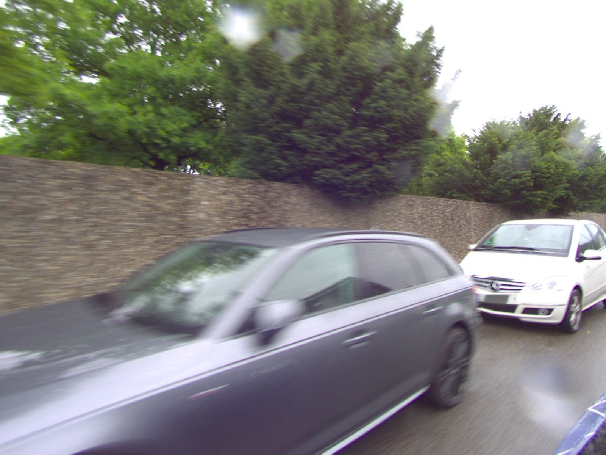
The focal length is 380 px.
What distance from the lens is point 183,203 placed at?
19.7 ft

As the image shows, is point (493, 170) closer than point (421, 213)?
No

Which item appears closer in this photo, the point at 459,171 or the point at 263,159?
the point at 263,159

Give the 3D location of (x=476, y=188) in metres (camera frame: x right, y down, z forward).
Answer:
(7.26, -1.57, 15.80)

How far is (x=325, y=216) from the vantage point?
8.13 metres

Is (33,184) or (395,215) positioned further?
(395,215)

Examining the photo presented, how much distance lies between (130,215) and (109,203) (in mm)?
329

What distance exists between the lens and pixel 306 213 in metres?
7.77

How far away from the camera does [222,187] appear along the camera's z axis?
646cm

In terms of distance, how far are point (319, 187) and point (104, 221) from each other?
14.0 ft

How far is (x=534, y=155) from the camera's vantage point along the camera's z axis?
14354 millimetres

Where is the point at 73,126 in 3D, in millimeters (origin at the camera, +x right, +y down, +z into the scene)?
(-7851, -3324, 12702)

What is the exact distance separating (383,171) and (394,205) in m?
2.46

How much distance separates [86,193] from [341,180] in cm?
449

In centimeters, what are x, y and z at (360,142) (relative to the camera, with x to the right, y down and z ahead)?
(107, -154, 707)

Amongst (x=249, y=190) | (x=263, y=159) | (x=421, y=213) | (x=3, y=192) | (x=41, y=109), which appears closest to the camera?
(x=3, y=192)

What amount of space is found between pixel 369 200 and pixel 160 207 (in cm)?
514

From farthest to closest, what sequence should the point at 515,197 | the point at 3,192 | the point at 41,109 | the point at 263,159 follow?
the point at 515,197 > the point at 263,159 > the point at 41,109 > the point at 3,192

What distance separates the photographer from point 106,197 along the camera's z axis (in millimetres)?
5249

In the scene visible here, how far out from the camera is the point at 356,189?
7889 mm

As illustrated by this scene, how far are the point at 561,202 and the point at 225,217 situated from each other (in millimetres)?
17530

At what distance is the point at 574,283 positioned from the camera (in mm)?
5204

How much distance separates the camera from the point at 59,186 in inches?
192
